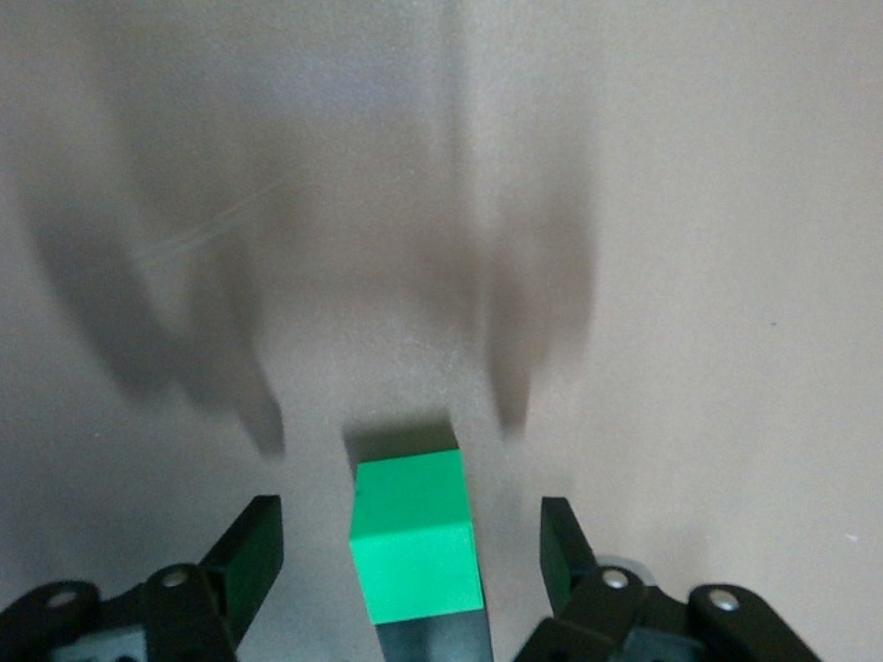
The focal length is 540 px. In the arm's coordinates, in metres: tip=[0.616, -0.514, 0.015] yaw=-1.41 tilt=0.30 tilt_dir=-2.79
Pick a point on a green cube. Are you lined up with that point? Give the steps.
Green cube: at (413, 535)
Where the gripper would land: (412, 539)
Error right in the image ~ 0.001 m
Error up in the image ~ 0.018 m
Image right, in the arm's axes = (cos(yaw), sin(yaw)) = (cos(-1.41), sin(-1.41)) = (0.160, -0.987)
Image up, in the arm's axes = (-sin(yaw), cos(yaw)) = (0.987, 0.160)
Move = error right * image right + error up * image up = 0.001 * (0.160, -0.987) + 0.018 * (0.987, 0.160) = (0.018, 0.002) m
New position = tip + move = (0.616, -0.514) + (0.018, 0.002) = (0.634, -0.512) m
Length of the move = sqrt(0.018**2 + 0.002**2) = 0.018 m
Lined up (within 0.02 m)? 0.018 < 0.02, so yes
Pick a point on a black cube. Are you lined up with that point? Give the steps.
Black cube: at (435, 643)
Where the gripper would land: (412, 539)
Error right in the image ~ 0.006 m
Error up in the image ~ -0.021 m
Image right, in the arm's axes = (cos(yaw), sin(yaw)) = (cos(-1.41), sin(-1.41)) = (0.160, -0.987)
Image up, in the arm's axes = (-sin(yaw), cos(yaw)) = (0.987, 0.160)
Move = error right * image right + error up * image up = 0.006 * (0.160, -0.987) + (-0.021) * (0.987, 0.160) = (-0.020, -0.009) m
New position = tip + move = (0.616, -0.514) + (-0.020, -0.009) = (0.596, -0.523) m
Length of the move = sqrt((-0.020)**2 + (-0.009)**2) = 0.022 m
Lined up (within 0.02 m)? 0.022 >= 0.02, so no
